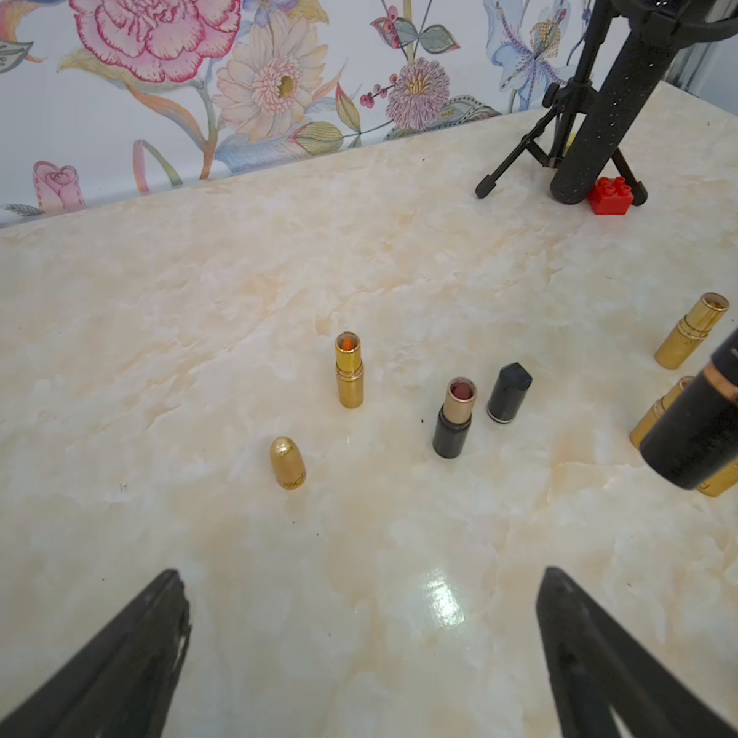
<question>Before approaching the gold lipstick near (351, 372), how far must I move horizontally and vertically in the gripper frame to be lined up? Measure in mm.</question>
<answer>8mm to the left, 42mm down.</answer>
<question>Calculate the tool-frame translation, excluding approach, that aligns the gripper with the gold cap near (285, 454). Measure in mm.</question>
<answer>46mm to the left, 67mm down.</answer>
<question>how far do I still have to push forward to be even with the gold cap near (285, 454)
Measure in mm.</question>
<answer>129mm.</answer>
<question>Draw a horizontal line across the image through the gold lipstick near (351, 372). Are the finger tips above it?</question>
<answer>No.</answer>
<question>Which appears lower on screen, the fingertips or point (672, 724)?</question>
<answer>Point (672, 724).</answer>
